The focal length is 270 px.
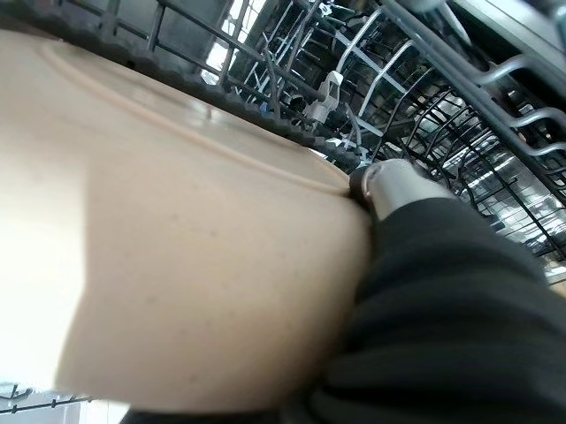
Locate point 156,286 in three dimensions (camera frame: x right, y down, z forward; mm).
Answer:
(-23, 14, 53)

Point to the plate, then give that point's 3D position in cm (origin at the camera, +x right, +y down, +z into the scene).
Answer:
(176,255), at (-2.0, 0.8, 5.5)

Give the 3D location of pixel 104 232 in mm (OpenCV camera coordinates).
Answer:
(-33, 3, 52)

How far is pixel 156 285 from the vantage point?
0.053 meters

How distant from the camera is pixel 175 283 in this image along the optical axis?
5.4cm

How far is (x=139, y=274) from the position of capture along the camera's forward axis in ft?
0.173

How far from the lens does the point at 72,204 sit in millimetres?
51

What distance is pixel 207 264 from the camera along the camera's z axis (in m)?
0.057

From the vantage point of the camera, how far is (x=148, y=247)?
0.054 metres

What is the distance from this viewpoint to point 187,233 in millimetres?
57

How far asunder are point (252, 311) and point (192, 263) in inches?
0.65

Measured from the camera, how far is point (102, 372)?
0.052 metres
